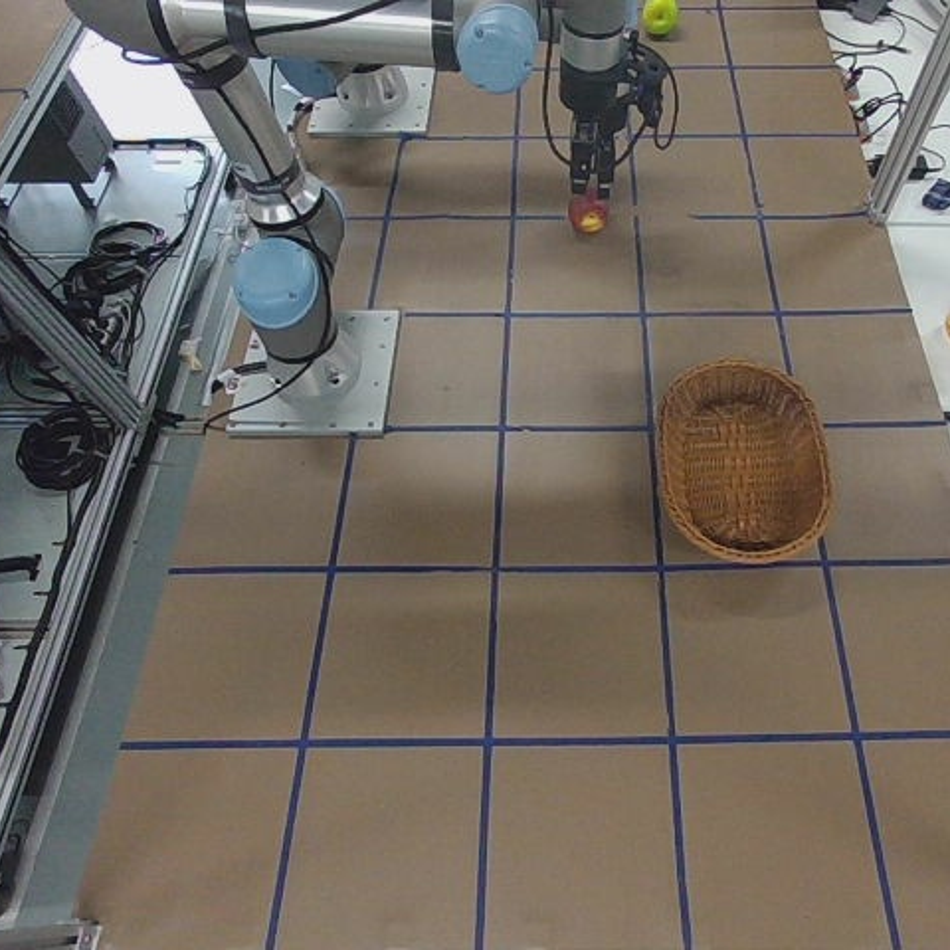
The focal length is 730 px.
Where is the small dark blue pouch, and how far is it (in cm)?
(941, 196), 152.9 cm
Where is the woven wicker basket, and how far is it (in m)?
(747, 446), 1.142 m
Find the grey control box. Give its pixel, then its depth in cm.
(74, 145), 219.7 cm
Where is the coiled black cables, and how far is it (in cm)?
(64, 448), 199.2 cm
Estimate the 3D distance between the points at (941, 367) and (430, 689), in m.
1.050
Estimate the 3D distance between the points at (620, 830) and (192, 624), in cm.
64.6
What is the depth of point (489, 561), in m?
1.069
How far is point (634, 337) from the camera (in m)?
1.276
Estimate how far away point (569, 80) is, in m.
0.890
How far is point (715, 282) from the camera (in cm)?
134.2
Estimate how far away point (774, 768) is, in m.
0.928
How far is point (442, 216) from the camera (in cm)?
142.3
